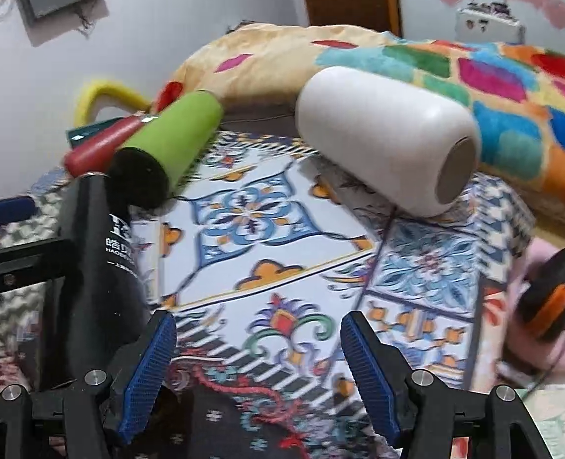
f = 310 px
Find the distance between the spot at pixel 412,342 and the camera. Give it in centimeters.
Its depth is about 14.1 cm.
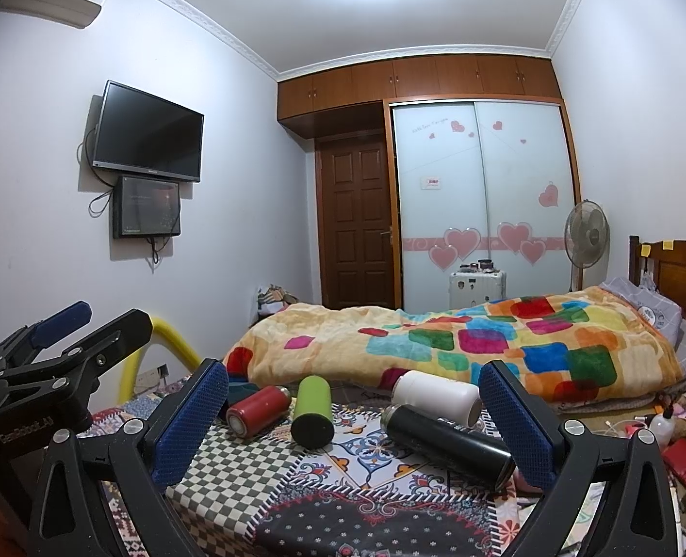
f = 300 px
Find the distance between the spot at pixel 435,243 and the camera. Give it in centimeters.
Its depth is about 222.9 cm.
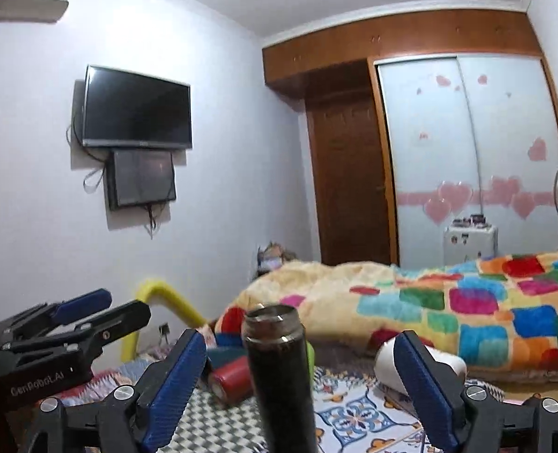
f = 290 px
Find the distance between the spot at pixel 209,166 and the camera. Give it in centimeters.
Its depth is about 190.0 cm.
